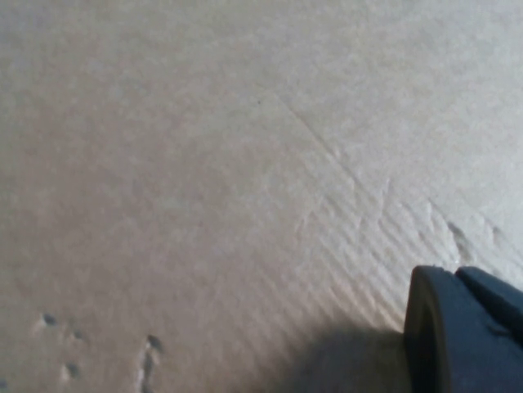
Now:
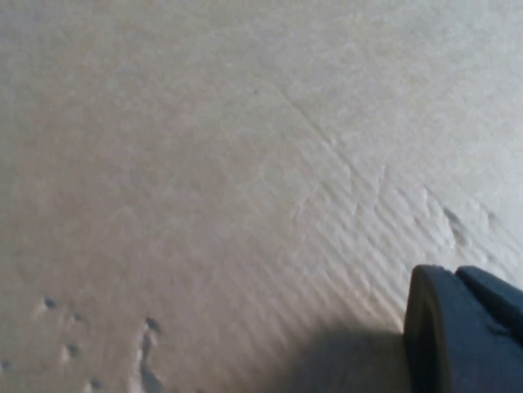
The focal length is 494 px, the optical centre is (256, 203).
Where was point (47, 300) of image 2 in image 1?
[47, 316]
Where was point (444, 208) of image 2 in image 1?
[449, 222]
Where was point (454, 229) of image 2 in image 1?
[459, 244]
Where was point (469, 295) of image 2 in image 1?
on the gripper
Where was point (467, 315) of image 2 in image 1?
on the gripper
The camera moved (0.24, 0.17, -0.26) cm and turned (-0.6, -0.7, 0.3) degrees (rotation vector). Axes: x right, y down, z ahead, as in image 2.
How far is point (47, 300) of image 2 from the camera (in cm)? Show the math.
In image 1: (47, 316)
Lens distortion: small
With the camera's turn undone = (47, 316) rotated by (0.6, 0.7, -0.3) degrees = (55, 311)
Disparity in y = 311 - 300 = 11 px
Pixels from centre = 311 - 203 = 108 px
Depth = (focal length × move down - pixels from centre × move ahead) / disparity = (494 × 0.17 - 108 × (-0.26)) / 11 = (83.98 - (-28.08)) / 11 = 112.06 / 11 = 10.2 cm
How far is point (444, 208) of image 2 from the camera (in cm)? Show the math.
In image 1: (449, 222)
Lens distortion: small
With the camera's turn undone = (449, 222) rotated by (0.6, 0.7, -0.3) degrees = (456, 216)
Disparity in x = 456 - 444 = 12 px
Pixels from centre = 456 - 256 = 200 px
Depth = (focal length × move right - pixels from centre × move ahead) / disparity = (494 × 0.24 - 200 × (-0.26)) / 12 = (118.56 - (-52)) / 12 = 170.56 / 12 = 14.2 cm
